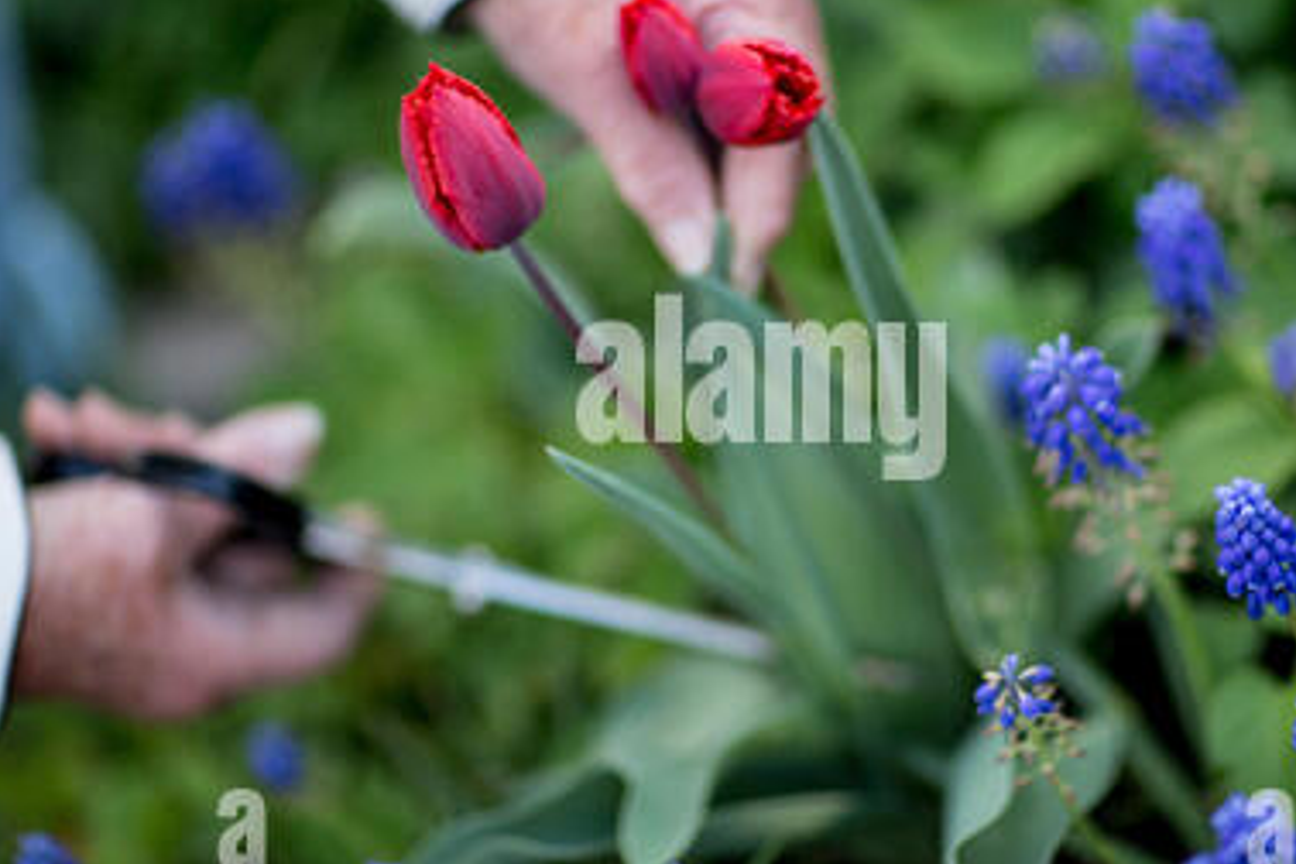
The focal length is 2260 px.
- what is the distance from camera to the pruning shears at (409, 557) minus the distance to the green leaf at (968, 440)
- 10.0 cm
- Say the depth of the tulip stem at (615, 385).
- 58.4 cm
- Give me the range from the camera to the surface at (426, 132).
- 53.0 cm
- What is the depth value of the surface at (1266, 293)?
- 73.0 cm
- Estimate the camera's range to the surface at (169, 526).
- 72.9 cm
